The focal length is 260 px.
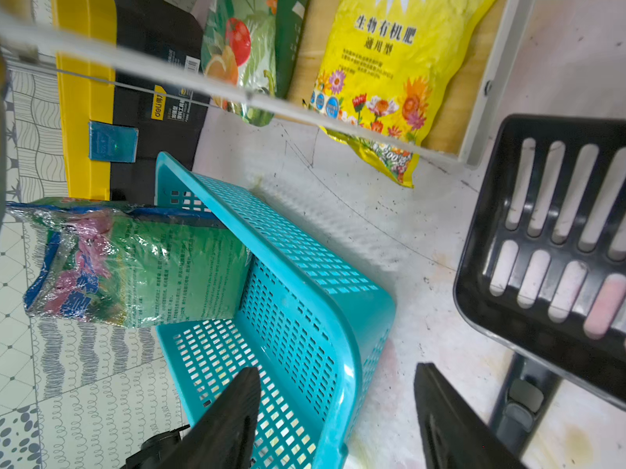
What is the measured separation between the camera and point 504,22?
0.405 ft

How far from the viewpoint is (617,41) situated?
4.50 inches

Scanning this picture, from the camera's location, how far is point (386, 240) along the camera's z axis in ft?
0.735

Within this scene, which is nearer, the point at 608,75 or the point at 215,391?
the point at 608,75

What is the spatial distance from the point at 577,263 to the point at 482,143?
3.29 inches

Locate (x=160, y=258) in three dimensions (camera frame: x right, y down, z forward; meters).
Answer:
(-0.170, 0.025, 0.314)

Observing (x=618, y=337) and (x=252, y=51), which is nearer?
(x=618, y=337)

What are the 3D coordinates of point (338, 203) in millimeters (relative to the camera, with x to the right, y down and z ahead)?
(27, -30, 263)

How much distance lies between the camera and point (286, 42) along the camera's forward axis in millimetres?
214

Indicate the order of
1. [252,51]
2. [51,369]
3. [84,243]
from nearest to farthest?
[252,51] < [84,243] < [51,369]

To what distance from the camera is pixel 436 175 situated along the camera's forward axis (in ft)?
0.613

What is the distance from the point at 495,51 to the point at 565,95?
0.152 ft

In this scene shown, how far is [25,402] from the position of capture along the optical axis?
1.940 ft

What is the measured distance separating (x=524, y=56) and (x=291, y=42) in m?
0.168

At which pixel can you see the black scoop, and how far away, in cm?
[587,252], 12.6 cm

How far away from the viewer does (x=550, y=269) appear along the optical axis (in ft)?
0.459

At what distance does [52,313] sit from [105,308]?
0.054 m

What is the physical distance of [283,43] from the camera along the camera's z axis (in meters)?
0.211
